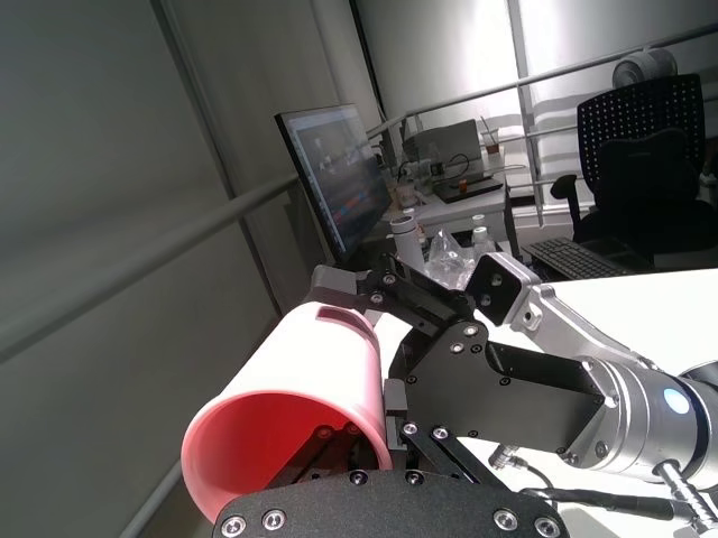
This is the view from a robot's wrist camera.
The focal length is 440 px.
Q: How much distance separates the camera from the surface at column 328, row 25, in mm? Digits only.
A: 2494
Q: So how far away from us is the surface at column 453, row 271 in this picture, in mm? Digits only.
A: 1150
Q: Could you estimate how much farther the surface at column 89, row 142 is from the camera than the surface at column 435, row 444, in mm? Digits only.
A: 774
